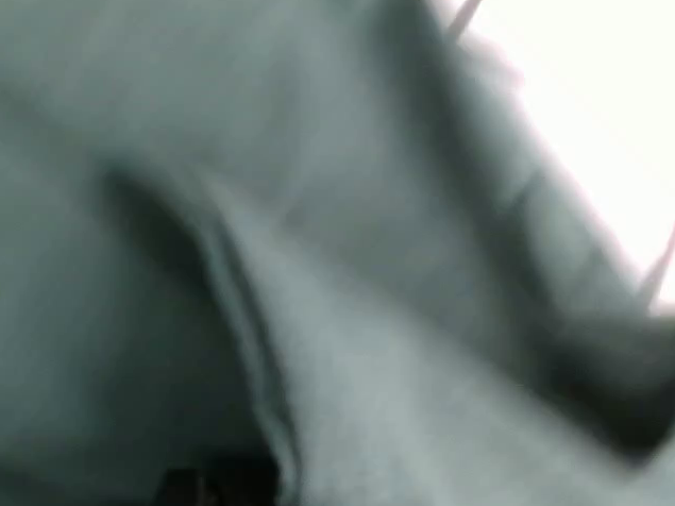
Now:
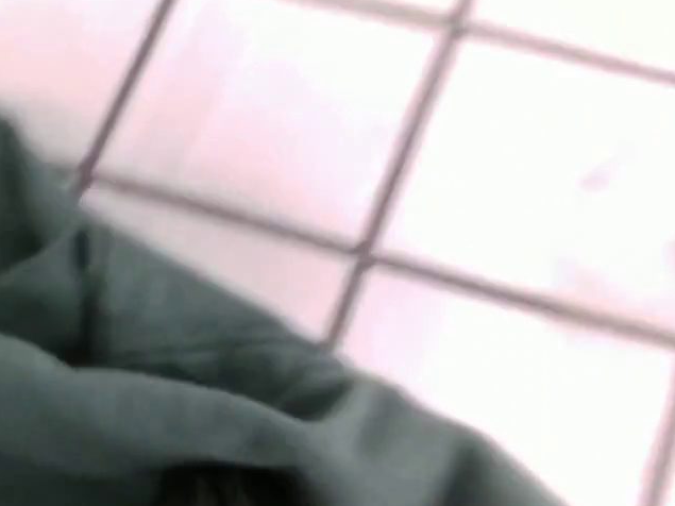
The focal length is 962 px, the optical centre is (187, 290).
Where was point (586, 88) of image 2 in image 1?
out of view
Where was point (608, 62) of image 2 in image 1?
out of view
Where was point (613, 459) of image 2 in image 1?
out of view
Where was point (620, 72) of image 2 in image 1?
out of view
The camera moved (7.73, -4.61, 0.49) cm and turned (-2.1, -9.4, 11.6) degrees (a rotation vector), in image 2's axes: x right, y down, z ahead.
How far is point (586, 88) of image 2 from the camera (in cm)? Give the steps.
Same point in image 1: out of view, so can't triangulate
Estimated depth ≈ 15.2 cm
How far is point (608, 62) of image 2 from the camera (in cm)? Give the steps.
Same point in image 1: out of view, so can't triangulate
Estimated depth ≈ 15.3 cm
